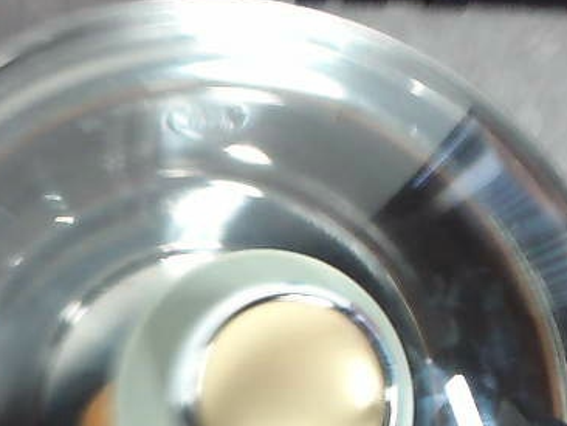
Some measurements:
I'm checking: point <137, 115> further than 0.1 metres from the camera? yes
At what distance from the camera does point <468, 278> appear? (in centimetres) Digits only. 25.8
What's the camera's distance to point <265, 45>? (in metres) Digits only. 0.221
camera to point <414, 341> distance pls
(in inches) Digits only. 11.7
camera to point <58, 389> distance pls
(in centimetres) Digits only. 27.4
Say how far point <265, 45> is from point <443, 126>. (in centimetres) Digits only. 6.4
